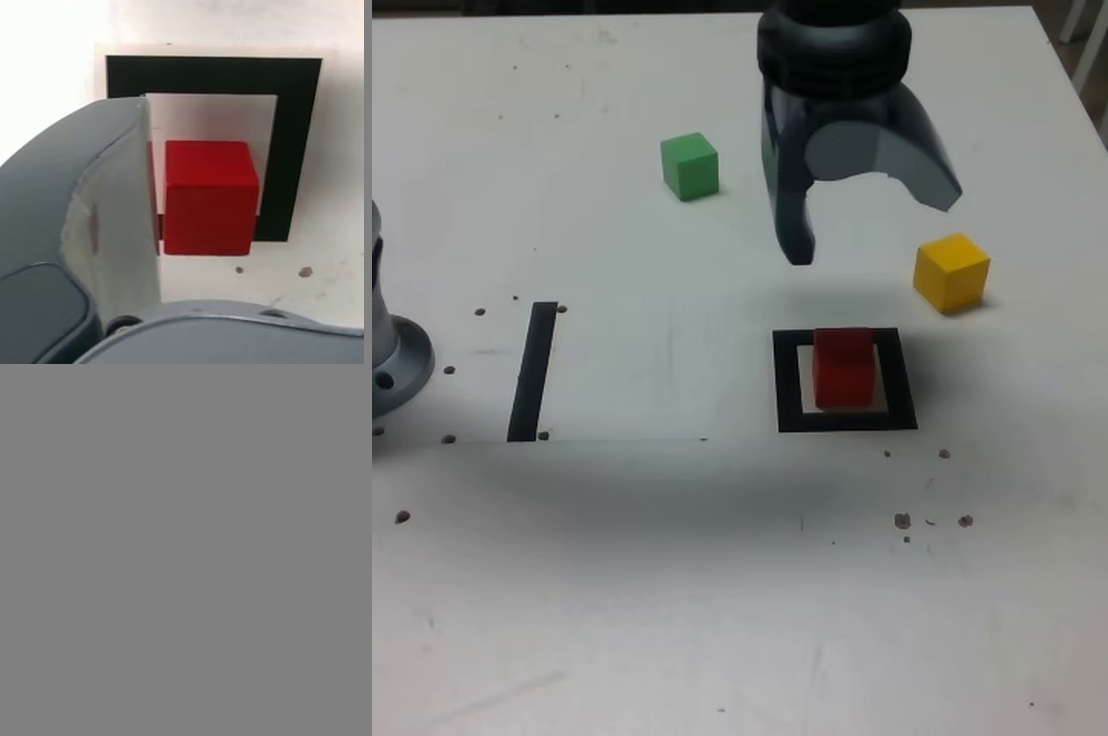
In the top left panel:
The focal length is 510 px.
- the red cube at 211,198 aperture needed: 4.0 cm.
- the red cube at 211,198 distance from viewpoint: 21.8 cm.
